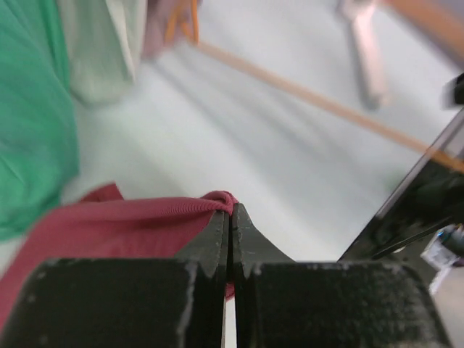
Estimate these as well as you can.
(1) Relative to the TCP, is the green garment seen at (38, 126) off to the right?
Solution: nope
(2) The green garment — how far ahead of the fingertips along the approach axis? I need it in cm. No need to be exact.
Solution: 8
